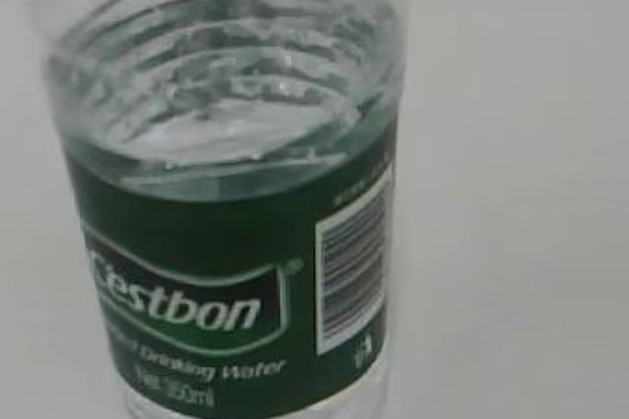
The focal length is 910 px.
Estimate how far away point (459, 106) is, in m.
0.279
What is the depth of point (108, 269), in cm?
15.5
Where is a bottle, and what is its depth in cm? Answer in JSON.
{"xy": [225, 208], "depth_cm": 12.9}
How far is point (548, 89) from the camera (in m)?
0.280
